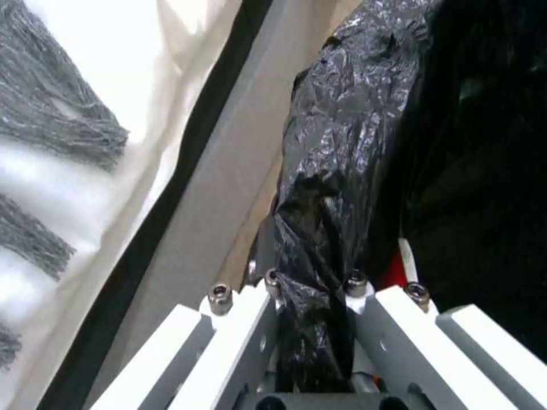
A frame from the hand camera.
- Estimate, in the real 3D scene, the distance from pixel (69, 164) to pixel (194, 66). Use a full sentence.
- The estimated distance from pixel (194, 66) to pixel (69, 164) is 17.5 cm.
- farther from camera: pixel (237, 114) than pixel (142, 264)?
- yes
- How far does the camera sit from pixel (86, 388)? Use a full sentence.
- The estimated depth of pixel (86, 388) from the camera is 33.0 cm.
- Find the difference in distance from the camera, pixel (194, 66) versus pixel (69, 164). Use a full sentence.
- In this image, pixel (194, 66) is behind pixel (69, 164) by roughly 12.5 cm.
